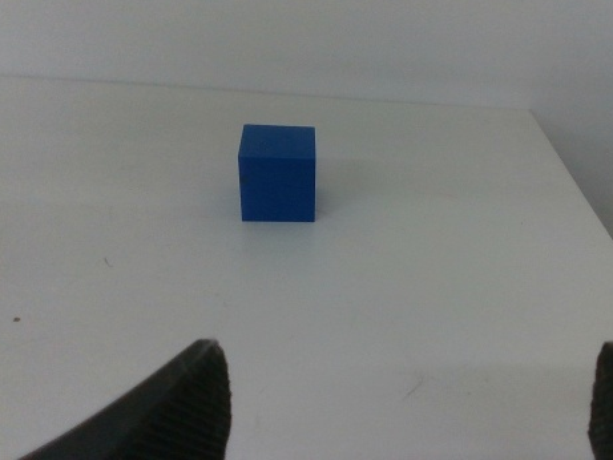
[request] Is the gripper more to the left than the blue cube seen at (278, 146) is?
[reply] nope
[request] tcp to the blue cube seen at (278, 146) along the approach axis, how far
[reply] approximately 0.312 m
